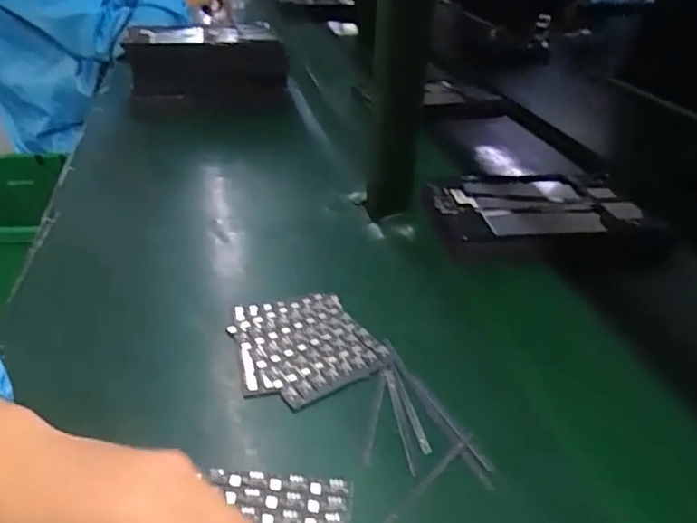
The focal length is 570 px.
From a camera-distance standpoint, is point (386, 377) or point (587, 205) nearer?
point (386, 377)

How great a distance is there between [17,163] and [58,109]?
0.318 meters

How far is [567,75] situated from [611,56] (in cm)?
8.6

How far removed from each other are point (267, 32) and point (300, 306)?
0.640m

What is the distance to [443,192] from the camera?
0.655m

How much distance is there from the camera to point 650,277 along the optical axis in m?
0.625

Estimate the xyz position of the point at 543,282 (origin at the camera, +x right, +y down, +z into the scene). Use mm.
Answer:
(183, 20, 534)

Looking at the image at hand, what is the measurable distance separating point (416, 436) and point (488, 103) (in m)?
0.716

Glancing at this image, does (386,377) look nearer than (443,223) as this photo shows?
Yes

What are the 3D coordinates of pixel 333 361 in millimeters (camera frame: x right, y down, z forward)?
(-12, 77, 441)

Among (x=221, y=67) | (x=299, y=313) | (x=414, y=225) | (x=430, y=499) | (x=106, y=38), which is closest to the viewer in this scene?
(x=430, y=499)

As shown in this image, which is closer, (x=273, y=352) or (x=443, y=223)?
(x=273, y=352)

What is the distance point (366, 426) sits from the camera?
1.282ft

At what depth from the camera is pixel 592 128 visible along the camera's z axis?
1.151 m

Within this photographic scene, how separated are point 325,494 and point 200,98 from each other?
77.0 centimetres

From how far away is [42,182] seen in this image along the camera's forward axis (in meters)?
1.104

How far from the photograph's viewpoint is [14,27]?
1268 millimetres

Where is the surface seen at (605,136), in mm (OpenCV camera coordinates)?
(517, -253, 1149)

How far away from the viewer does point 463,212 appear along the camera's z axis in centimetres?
62.3

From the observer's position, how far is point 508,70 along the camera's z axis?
119.0 centimetres

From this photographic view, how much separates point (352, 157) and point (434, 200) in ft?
1.602

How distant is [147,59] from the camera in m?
0.916

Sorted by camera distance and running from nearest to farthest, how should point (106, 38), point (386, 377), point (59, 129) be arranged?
point (386, 377) → point (106, 38) → point (59, 129)
